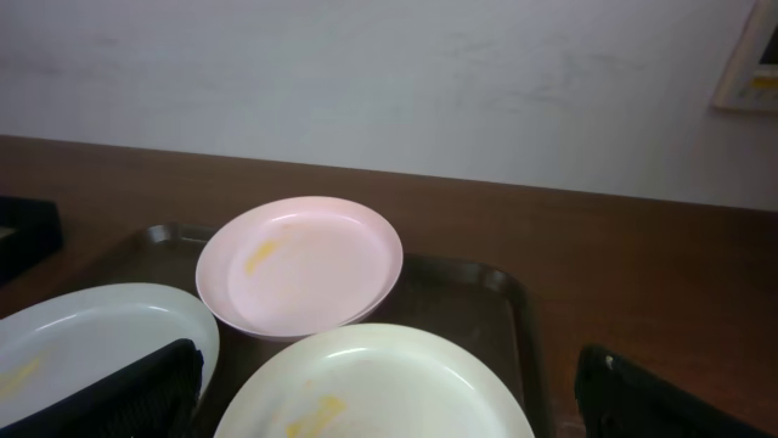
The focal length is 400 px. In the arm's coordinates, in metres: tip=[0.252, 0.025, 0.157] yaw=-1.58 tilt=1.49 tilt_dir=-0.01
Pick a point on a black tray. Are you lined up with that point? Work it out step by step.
Black tray: pixel (455, 298)
Spot straight below the gripper: below the image
Error right in the image ≈ 0.068 m
Error up in the image ≈ 0.219 m
Image right, in the arm's axes = (cos(yaw), sin(yaw)) = (cos(-1.58), sin(-1.58)) = (-0.009, -1.000)
Image up, in the arm's axes = (-sin(yaw), cos(yaw)) = (1.000, -0.009)
Move = error right × image right + error up × image up = 0.068 × (-0.009, -1.000) + 0.219 × (1.000, -0.009) = (0.218, -0.070) m
New position = tip + move = (0.252, 0.025) + (0.218, -0.070) = (0.470, -0.045) m
Distance to move = √(0.218² + (-0.070)²) = 0.229 m
Lined up (within 0.02 m)? 0.229 ≥ 0.02, so no
